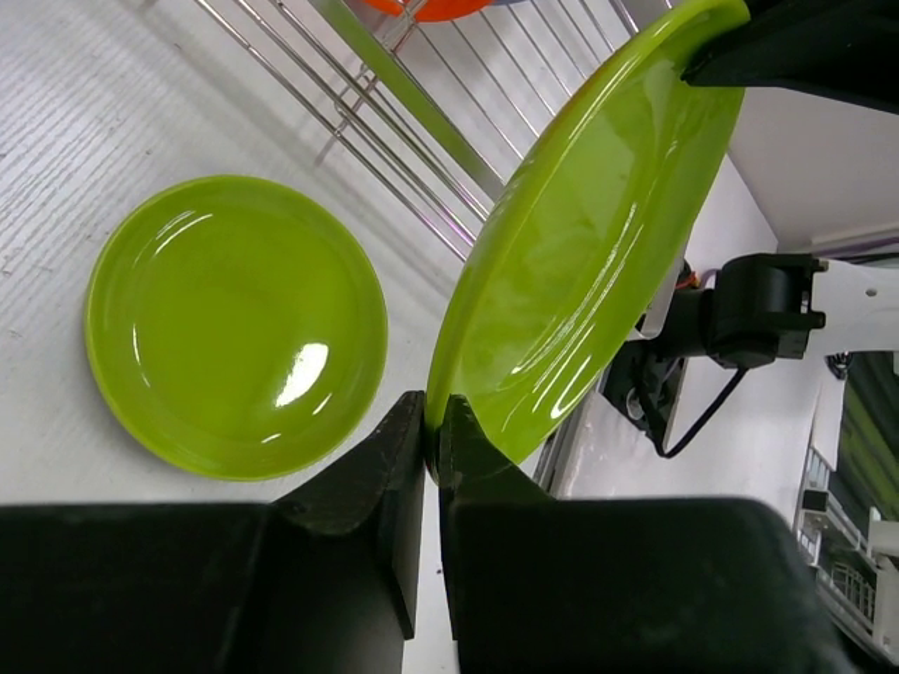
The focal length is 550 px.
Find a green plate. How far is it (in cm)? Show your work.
Location: (235, 316)
Edges: (235, 177), (235, 479)
Size in pixels = 479 - 177 = 302 px
Actual size ≈ 14.5 cm
Distance = focal length · actual size / size in pixels = 550 · 14.5 / 302 = 26.4 cm
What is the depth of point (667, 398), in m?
0.553
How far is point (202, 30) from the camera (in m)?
0.285
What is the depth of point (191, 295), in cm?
26.2
